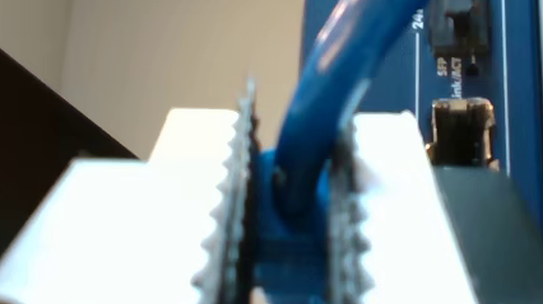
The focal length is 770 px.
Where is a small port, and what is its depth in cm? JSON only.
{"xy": [463, 132], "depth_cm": 16.0}
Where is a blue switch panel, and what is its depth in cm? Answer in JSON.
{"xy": [520, 88], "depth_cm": 15.8}
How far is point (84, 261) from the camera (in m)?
0.074
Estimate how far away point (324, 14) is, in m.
0.173
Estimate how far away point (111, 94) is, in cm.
430.4
